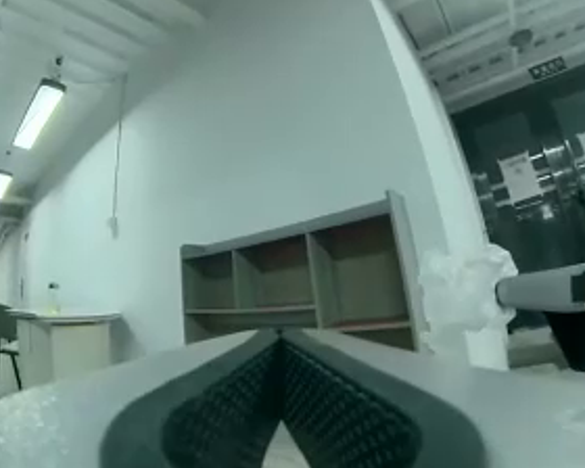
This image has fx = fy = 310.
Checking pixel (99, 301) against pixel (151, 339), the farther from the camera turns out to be pixel (99, 301).
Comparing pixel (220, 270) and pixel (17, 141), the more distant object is pixel (17, 141).
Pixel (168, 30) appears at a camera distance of 1.76 m.
